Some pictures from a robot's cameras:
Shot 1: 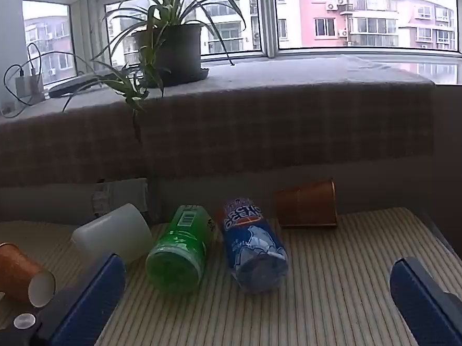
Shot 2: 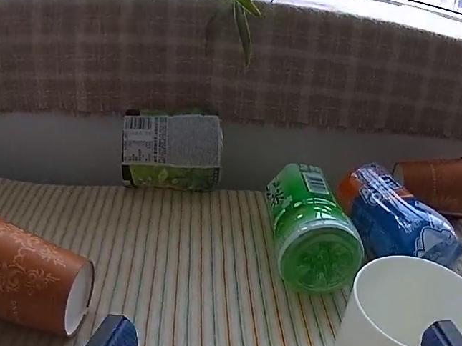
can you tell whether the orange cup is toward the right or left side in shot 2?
Left
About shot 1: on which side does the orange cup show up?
Right
